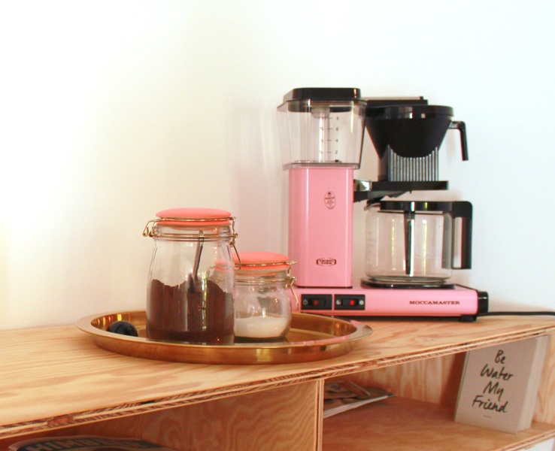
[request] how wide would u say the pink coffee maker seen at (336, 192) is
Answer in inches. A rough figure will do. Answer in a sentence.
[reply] The breadth of the pink coffee maker seen at (336, 192) is about 12 in.
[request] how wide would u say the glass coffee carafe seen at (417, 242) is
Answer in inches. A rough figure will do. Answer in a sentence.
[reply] The breadth of the glass coffee carafe seen at (417, 242) is about 7 in.
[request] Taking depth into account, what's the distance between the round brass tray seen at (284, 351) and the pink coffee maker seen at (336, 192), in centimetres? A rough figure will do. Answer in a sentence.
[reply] Going straight from the round brass tray seen at (284, 351) to the pink coffee maker seen at (336, 192) covers 45 cm.
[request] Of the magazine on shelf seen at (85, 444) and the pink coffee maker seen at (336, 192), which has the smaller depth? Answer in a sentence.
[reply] Between the magazine on shelf seen at (85, 444) and the pink coffee maker seen at (336, 192), the one closer to the camera is the magazine on shelf.
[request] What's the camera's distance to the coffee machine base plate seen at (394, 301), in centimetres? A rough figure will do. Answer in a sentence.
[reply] The distance between the lens and the coffee machine base plate seen at (394, 301) is 160 cm.
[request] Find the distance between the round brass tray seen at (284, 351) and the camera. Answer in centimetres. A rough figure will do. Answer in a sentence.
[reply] The range from the camera to the round brass tray seen at (284, 351) is 123 cm.
